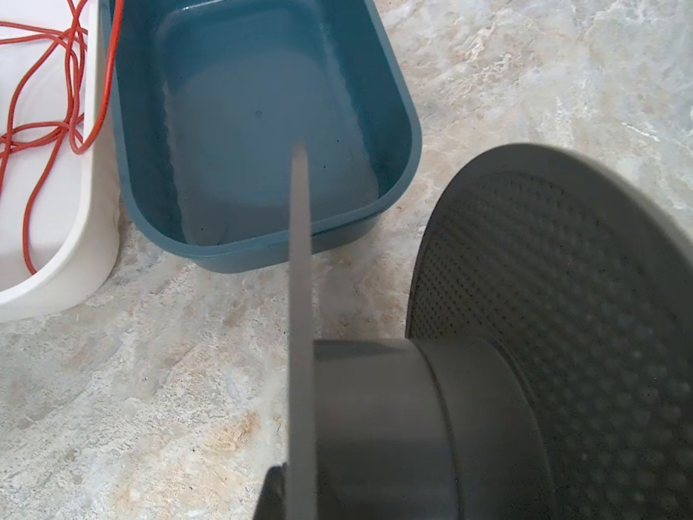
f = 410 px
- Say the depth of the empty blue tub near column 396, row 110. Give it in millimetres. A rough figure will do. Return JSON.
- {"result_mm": 245}
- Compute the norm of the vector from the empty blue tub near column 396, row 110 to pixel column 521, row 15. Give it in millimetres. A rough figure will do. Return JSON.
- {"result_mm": 185}
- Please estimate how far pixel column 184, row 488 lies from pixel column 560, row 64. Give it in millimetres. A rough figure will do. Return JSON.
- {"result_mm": 378}
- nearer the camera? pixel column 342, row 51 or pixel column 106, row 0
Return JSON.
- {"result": "pixel column 106, row 0"}
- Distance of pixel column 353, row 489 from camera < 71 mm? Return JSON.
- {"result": false}
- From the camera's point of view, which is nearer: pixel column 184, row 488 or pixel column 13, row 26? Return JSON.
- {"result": "pixel column 184, row 488"}
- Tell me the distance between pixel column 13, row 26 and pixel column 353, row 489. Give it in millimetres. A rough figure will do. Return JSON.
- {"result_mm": 394}
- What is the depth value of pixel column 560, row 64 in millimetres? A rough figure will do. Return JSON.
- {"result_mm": 336}
